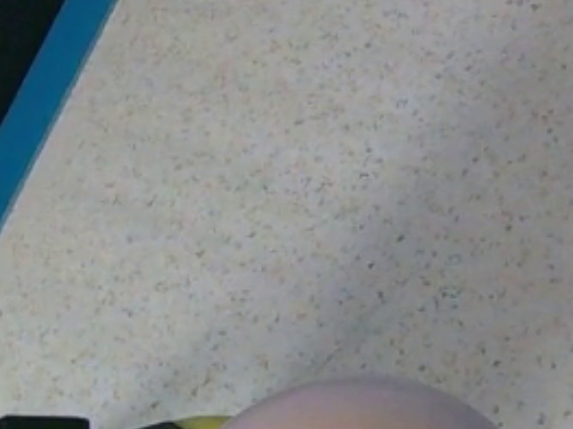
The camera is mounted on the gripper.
The camera sees pixel 240,20 at a depth of 519 mm.
Subtracting the depth of pixel 425,203 from that of pixel 325,11 gives 88 mm.
In camera coordinates, pixel 537,390 has a depth of 323 mm.
The picture puts pixel 432,325 at a depth of 363 mm.
